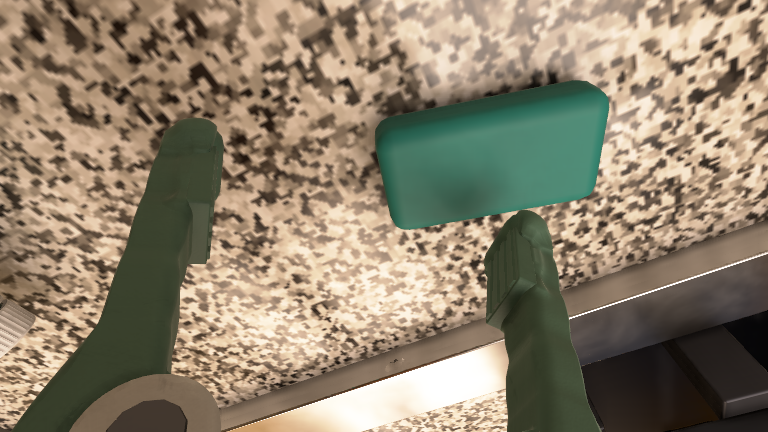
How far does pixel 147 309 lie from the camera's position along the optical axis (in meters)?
0.065

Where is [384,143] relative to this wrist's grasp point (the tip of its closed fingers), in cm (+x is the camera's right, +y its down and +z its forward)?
(0.6, -2.3, 1.2)

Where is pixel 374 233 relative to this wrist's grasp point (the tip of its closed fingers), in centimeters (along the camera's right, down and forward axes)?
(0.0, 1.5, 6.9)

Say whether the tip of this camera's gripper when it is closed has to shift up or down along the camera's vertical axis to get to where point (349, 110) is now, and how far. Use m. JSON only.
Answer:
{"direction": "up", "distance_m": 0.041}

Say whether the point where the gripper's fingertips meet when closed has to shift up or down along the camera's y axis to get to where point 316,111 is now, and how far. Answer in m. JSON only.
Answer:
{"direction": "up", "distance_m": 0.040}

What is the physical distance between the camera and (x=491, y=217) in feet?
0.663

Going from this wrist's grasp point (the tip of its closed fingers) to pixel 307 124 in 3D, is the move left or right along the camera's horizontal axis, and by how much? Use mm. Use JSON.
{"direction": "left", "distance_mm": 29}

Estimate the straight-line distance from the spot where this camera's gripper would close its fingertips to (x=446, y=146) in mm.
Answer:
39

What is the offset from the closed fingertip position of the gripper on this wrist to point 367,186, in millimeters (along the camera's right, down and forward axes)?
(-3, -9, 51)

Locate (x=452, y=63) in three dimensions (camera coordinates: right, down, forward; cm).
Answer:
(2.9, -6.4, 15.4)

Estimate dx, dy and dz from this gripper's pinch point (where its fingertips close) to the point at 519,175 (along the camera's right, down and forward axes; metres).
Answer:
(0.063, -0.012, 0.022)

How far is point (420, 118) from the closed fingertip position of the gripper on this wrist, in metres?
0.043

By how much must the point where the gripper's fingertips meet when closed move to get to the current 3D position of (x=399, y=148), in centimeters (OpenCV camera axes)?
(1.2, -2.1, 1.2)

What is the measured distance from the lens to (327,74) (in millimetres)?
154

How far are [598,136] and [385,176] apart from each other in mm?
88

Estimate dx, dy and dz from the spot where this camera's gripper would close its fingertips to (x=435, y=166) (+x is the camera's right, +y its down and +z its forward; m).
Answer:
(0.027, -0.015, 0.017)

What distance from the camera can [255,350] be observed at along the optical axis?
10.20 inches

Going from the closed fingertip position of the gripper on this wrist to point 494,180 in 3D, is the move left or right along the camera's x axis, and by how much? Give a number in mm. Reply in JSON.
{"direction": "right", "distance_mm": 53}

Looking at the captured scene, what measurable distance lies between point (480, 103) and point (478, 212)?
0.156 feet

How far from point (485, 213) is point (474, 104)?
0.159 ft
